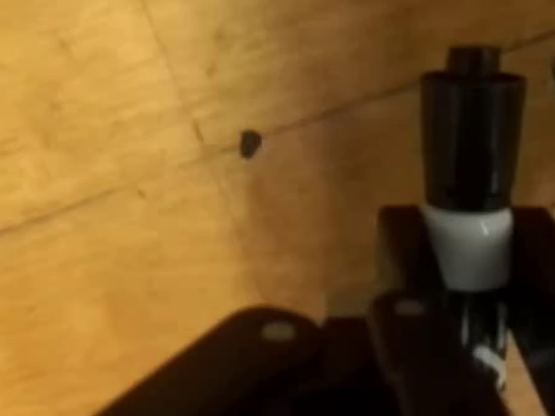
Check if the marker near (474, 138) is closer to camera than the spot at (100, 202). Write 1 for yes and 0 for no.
1

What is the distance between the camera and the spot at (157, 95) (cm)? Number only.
20.4

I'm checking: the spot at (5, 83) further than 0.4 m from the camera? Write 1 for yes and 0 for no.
0

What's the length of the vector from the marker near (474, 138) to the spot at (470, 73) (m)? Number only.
0.012

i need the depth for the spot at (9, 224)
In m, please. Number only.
0.221

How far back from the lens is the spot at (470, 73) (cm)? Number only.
15.4

